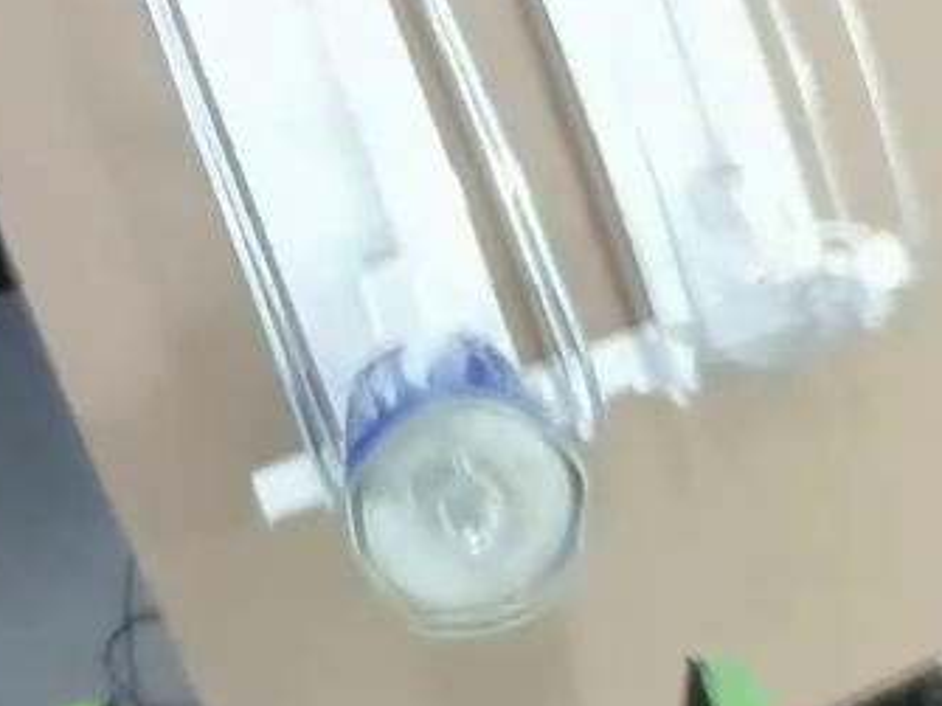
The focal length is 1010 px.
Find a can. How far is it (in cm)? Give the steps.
Pixel: (465, 485)
Edges: (347, 483), (583, 483)
Size in pixels = 583 - 347 = 236 px
Real size ≈ 5.0 cm
Distance = focal length · real size / size in pixels = 1010 · 5.0 / 236 = 21.4 cm
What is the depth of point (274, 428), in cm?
35.3
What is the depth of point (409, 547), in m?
0.215
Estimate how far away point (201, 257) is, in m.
0.339
